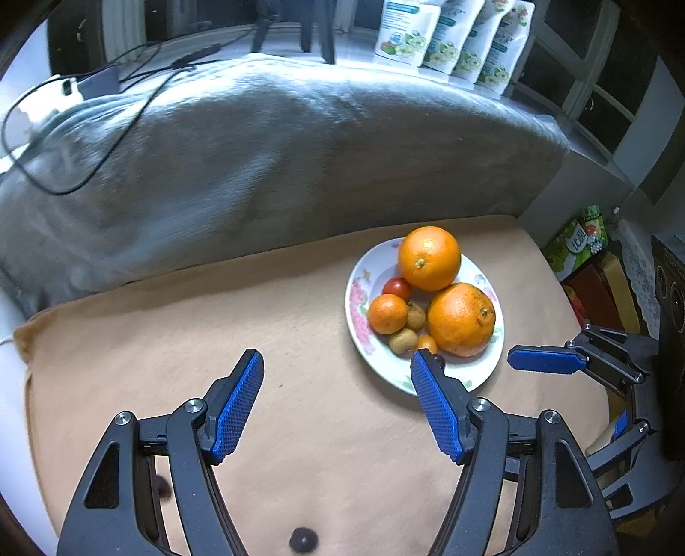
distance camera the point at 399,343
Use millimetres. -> 229mm
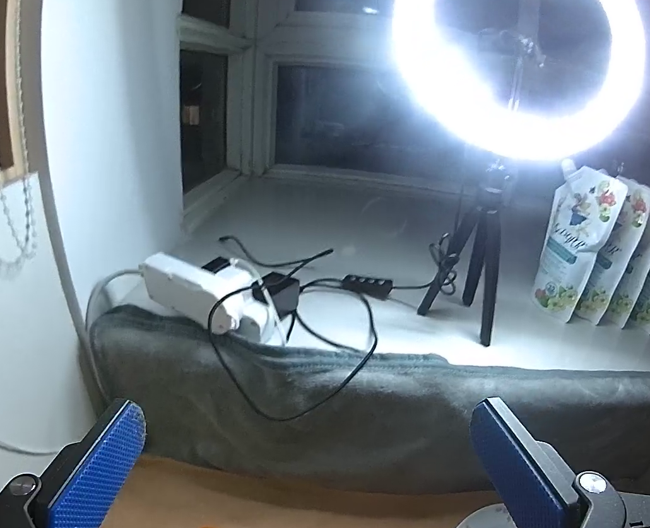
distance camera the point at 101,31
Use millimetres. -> 265mm
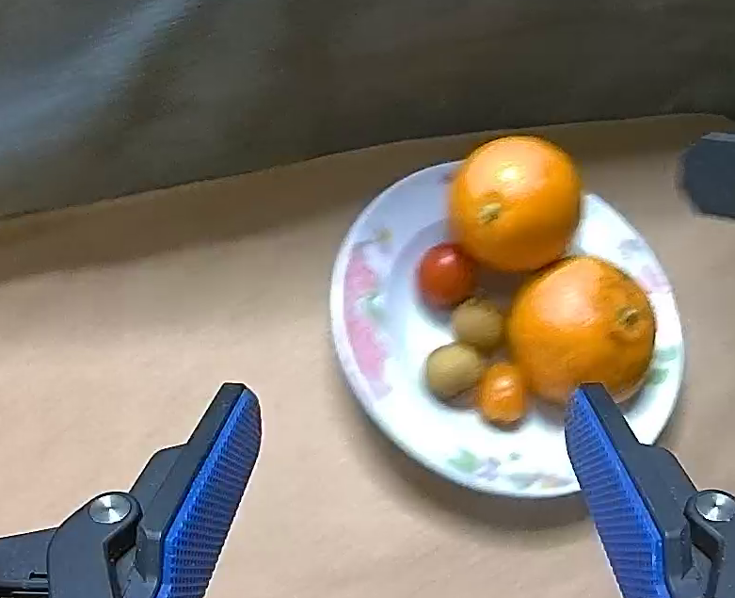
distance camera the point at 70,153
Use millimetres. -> 222mm
